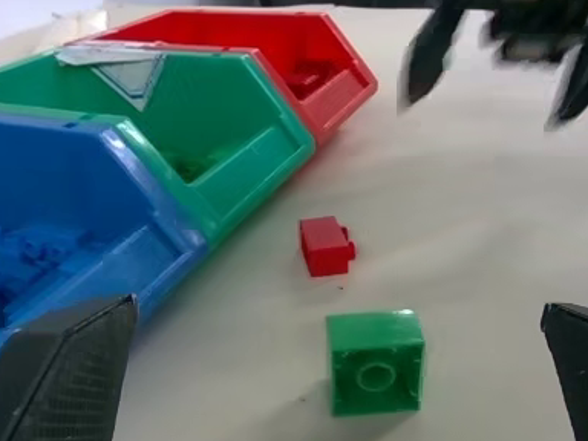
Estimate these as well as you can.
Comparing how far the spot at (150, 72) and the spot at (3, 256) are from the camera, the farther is the spot at (150, 72).
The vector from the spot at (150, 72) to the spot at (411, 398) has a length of 273 mm.
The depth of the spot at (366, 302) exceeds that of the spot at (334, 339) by 66 mm.
